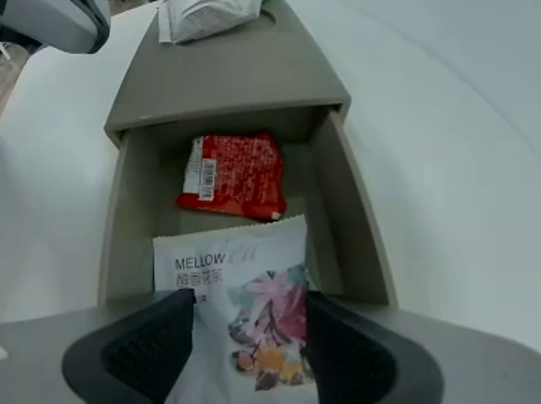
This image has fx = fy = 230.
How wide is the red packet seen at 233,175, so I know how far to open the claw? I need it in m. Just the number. 0.058
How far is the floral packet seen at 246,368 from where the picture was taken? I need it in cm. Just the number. 8.7
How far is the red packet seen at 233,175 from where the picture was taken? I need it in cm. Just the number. 13.3
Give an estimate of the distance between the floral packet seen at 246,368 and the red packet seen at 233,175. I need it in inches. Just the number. 4.0
